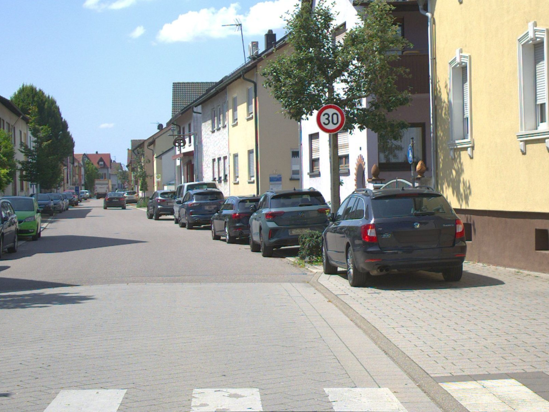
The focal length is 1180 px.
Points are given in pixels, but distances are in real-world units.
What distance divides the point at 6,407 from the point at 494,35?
1472cm

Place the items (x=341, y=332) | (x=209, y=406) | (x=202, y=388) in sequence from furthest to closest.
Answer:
(x=341, y=332) > (x=202, y=388) > (x=209, y=406)

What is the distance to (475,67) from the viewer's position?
2259 cm

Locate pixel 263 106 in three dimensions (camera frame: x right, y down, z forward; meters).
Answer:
(-0.47, -4.18, 50.02)

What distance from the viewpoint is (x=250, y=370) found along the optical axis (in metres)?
10.2

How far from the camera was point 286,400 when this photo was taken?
8794mm

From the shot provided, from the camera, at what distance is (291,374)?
10.0 meters

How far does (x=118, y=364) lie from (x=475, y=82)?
1395 centimetres

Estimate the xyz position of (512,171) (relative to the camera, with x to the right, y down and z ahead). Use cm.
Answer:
(417, -60, 2052)

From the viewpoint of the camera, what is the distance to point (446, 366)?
1018 centimetres

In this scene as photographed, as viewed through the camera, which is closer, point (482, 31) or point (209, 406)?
point (209, 406)

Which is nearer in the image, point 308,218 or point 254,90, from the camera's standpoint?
point 308,218

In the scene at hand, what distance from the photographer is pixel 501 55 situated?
21.0m

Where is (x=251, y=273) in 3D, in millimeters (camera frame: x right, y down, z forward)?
(-434, 1282, 22361)

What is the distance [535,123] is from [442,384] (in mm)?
10871

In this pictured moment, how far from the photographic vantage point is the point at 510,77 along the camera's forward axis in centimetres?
2052

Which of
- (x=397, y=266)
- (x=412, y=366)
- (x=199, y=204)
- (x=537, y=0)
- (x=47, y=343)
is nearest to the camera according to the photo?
(x=412, y=366)

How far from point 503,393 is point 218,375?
8.22 feet

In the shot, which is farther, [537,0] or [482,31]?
[482,31]

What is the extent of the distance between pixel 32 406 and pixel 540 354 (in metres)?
4.68

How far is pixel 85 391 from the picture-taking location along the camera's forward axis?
912 cm

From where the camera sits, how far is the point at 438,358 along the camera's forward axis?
421 inches

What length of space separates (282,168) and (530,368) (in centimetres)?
3921
